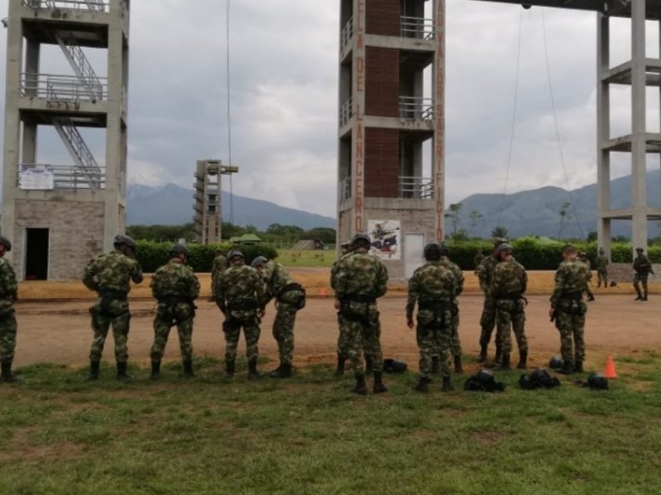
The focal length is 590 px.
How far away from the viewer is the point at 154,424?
242 inches

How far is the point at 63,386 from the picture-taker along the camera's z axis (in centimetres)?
788

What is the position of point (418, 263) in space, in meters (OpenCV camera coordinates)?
(4.19, 0.77, 28.14)

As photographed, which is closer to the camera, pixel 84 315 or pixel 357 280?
pixel 357 280

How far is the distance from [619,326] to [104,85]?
22427 mm

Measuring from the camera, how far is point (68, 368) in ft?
30.1

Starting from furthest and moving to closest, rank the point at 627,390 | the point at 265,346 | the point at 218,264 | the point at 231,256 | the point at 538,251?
the point at 538,251 → the point at 218,264 → the point at 265,346 → the point at 231,256 → the point at 627,390

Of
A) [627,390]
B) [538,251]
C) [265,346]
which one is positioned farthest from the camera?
[538,251]

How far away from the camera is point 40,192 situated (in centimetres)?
2490

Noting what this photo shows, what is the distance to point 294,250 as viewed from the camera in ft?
262

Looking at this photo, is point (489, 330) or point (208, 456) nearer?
point (208, 456)

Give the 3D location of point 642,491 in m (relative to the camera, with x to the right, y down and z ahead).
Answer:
(2.31, 1.81, 4.30)

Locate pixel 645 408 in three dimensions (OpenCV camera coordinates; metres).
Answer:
(3.59, 1.84, 6.65)

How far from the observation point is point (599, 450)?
5.25 meters

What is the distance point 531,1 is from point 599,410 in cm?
3151

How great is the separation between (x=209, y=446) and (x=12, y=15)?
84.2 feet

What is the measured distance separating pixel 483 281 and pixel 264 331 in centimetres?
571

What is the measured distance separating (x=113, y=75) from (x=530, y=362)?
22.6m

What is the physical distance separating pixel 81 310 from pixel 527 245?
32565 millimetres

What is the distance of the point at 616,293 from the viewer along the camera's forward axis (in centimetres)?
2606

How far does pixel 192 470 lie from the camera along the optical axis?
4.78m

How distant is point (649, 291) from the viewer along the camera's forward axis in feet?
89.8

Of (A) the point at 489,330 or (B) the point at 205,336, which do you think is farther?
(B) the point at 205,336
